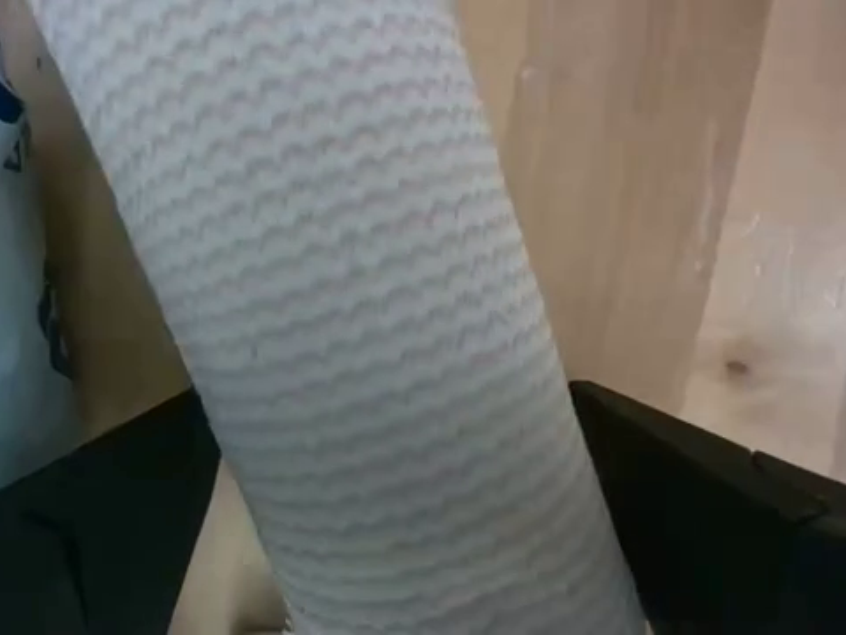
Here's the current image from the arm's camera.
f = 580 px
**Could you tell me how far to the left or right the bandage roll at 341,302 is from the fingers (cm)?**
1.2 to the left

